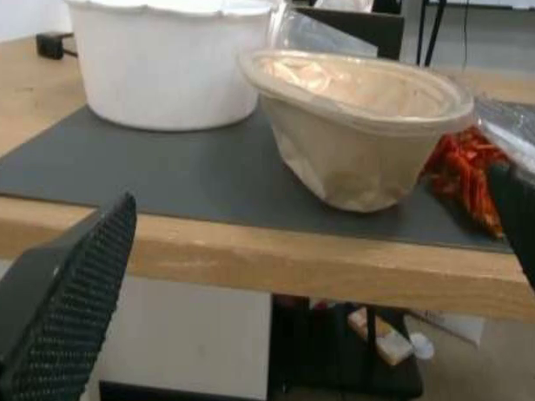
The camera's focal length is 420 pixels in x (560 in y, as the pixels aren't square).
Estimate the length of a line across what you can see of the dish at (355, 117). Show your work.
True span ~ 12.9 cm
Edges: (344, 210), (362, 58)
Span in pixels = sqrt((362 - 344)**2 + (210 - 58)**2) = 153 px
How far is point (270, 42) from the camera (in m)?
0.535
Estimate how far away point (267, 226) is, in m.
0.288
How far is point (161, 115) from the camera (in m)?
0.413
